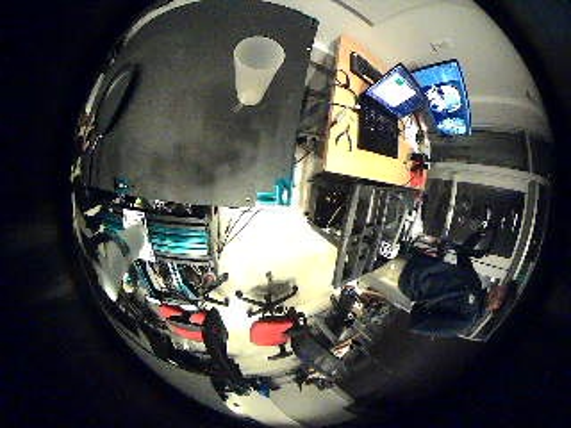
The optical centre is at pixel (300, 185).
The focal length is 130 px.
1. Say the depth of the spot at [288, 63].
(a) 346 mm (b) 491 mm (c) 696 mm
(a)
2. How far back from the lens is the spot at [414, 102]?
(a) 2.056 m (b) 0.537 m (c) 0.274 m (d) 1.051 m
(b)
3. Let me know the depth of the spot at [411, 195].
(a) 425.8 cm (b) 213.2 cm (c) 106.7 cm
(c)
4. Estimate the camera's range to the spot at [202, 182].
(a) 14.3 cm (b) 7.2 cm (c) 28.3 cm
(c)
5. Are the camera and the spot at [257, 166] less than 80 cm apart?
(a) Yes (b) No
(a)
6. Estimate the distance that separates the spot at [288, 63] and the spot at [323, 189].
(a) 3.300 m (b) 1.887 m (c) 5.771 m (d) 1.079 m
(d)
